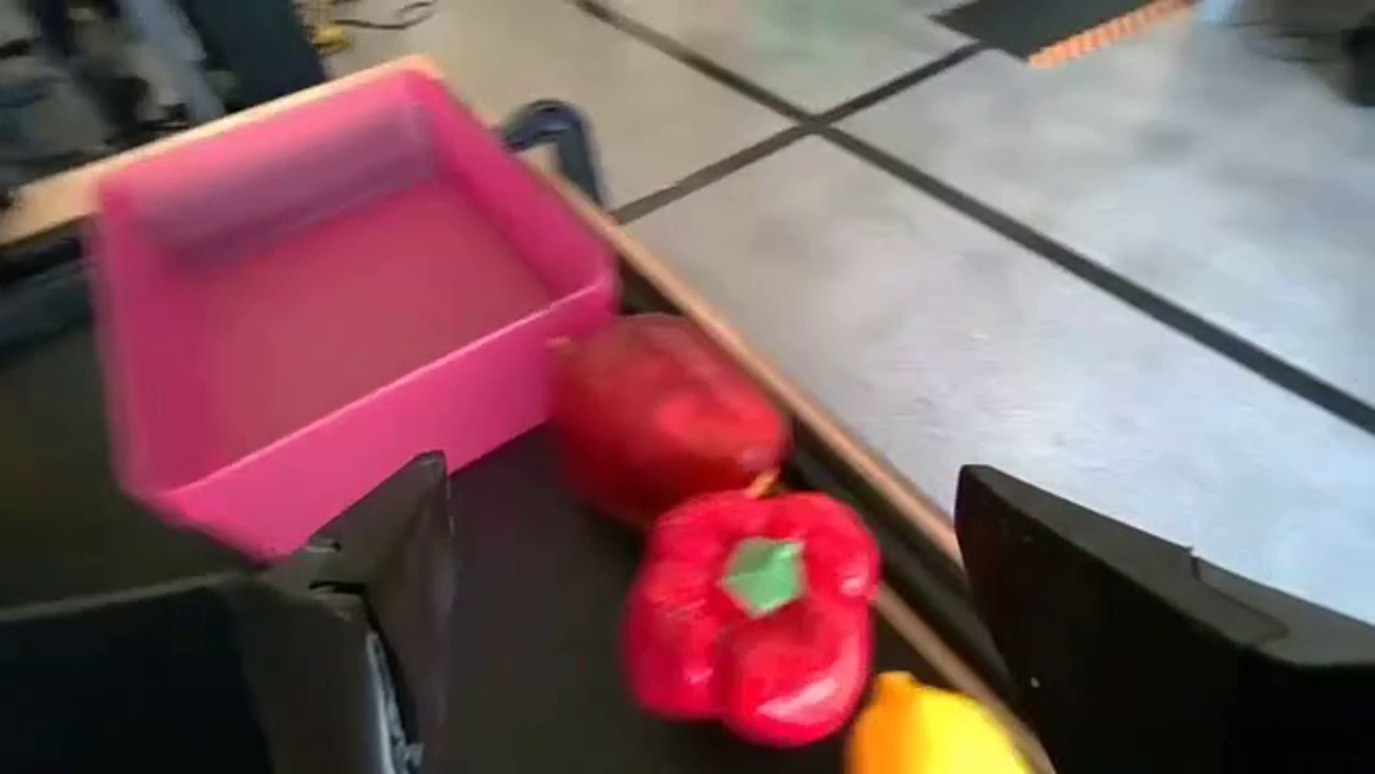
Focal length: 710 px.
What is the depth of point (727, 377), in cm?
25.7
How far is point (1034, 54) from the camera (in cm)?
222.0
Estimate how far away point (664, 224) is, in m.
1.81
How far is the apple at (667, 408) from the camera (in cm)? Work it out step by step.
Real size: about 7.3 cm
Edges: (562, 444), (751, 381)
Size in the image = sqrt((751 - 562)^2 + (444 - 381)^2) = 199 px
Distance = focal length * real size / size in the image = 710 * 7.3 / 199 = 26.0 cm
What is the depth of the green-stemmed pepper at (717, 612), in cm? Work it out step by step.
Real size: about 6.6 cm
Edges: (629, 605), (869, 625)
Size in the image = sqrt((869 - 629)^2 + (625 - 605)^2) = 241 px
Distance = focal length * real size / size in the image = 710 * 6.6 / 241 = 19.4 cm
